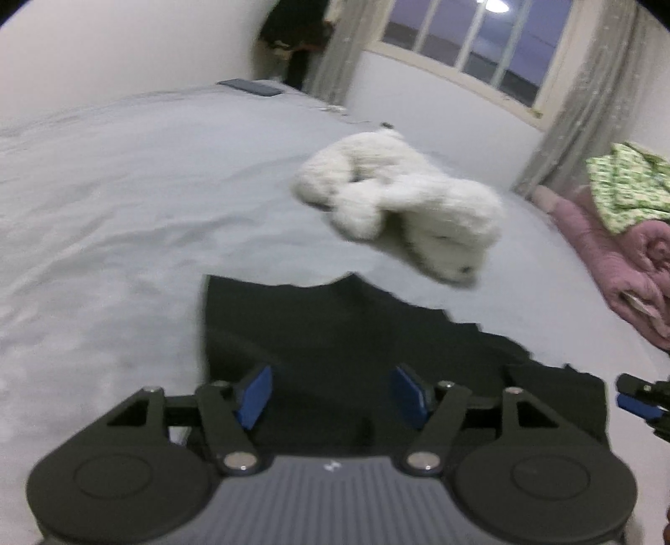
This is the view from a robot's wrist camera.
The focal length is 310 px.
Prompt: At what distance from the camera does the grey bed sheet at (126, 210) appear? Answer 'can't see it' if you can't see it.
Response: Approx. 10.1 inches

